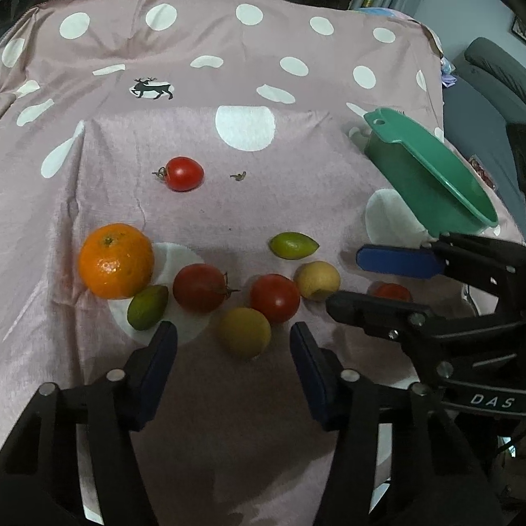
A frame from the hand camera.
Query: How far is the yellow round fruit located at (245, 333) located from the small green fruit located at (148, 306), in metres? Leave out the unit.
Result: 0.052
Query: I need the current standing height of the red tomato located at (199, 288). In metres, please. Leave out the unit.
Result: 0.020
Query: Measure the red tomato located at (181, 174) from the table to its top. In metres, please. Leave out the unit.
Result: 0.023
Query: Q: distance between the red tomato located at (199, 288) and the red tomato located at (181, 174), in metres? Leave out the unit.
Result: 0.095
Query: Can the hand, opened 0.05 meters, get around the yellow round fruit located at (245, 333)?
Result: yes
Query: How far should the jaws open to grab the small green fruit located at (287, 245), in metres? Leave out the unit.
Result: 0.018
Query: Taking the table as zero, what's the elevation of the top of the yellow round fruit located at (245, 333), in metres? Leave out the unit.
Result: 0.021
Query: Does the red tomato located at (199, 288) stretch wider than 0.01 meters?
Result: yes
